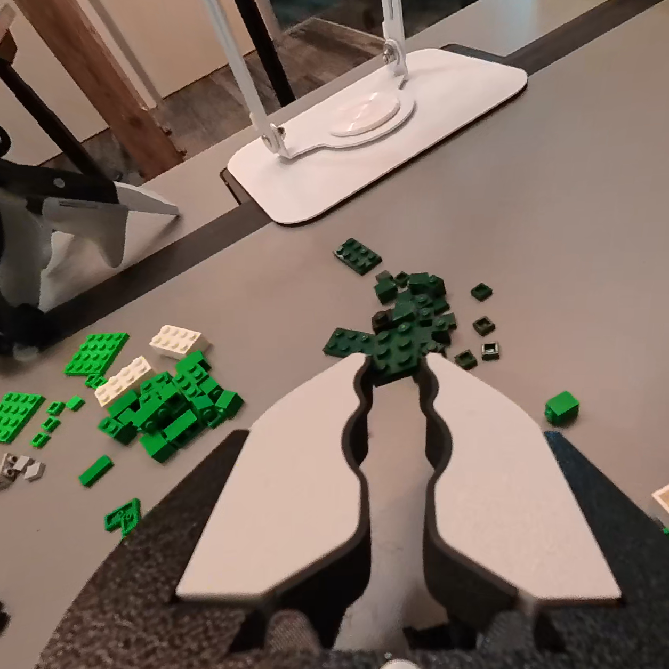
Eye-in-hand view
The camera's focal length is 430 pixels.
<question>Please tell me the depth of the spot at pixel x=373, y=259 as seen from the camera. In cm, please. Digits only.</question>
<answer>25.8</answer>
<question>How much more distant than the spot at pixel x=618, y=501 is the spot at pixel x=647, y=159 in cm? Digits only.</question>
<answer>16.4</answer>
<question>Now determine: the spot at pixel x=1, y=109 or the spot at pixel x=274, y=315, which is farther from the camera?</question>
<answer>spot at pixel x=1, y=109</answer>
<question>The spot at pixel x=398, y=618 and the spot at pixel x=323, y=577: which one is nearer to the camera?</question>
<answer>spot at pixel x=323, y=577</answer>
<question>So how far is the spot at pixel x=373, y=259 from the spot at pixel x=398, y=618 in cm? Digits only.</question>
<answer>18.7</answer>
